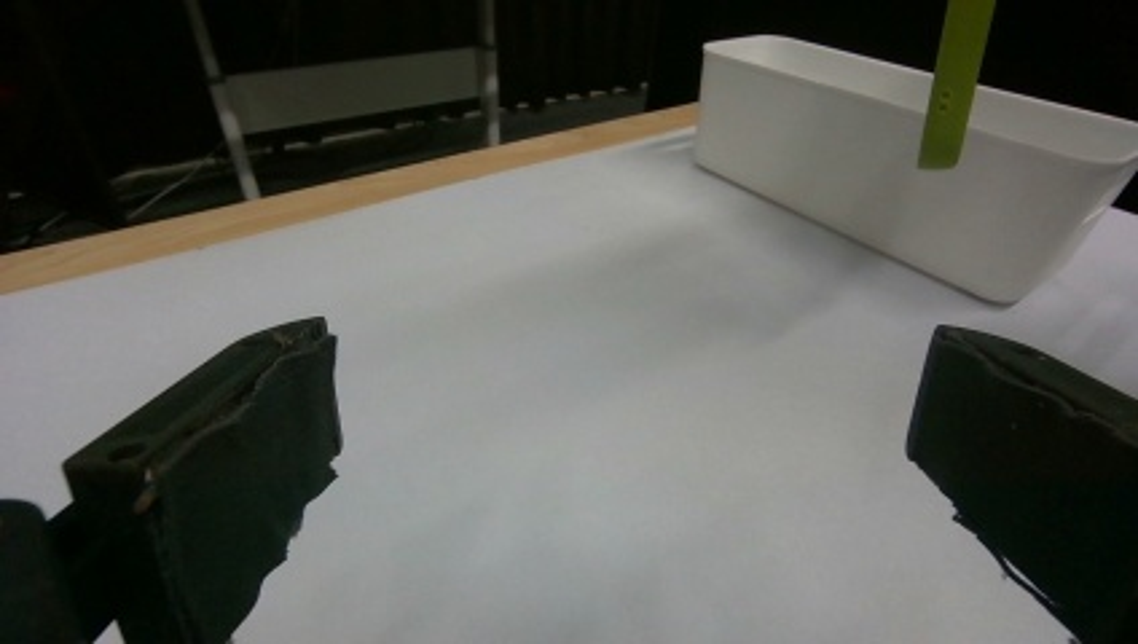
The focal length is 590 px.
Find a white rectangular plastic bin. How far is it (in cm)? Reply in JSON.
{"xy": [811, 111], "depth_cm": 38.8}
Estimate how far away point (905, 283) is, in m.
0.364
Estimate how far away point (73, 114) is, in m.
1.190
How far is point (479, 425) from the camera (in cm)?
26.0
